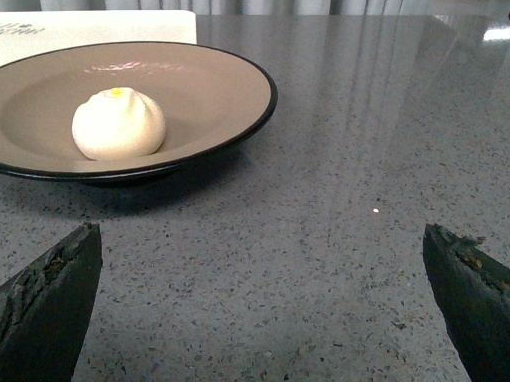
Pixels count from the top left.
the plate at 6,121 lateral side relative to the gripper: left
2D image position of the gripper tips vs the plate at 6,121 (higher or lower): lower
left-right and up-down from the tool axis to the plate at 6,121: left: 16.1 cm and down: 5.5 cm
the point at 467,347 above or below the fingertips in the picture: below
